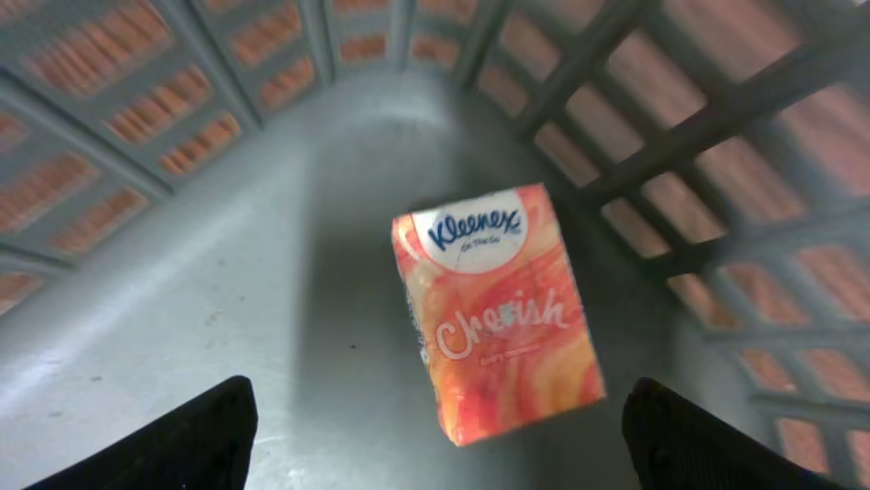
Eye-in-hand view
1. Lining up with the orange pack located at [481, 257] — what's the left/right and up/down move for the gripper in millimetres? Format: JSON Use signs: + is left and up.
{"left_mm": -14, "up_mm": 8}
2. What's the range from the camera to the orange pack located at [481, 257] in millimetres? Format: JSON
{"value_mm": 137}
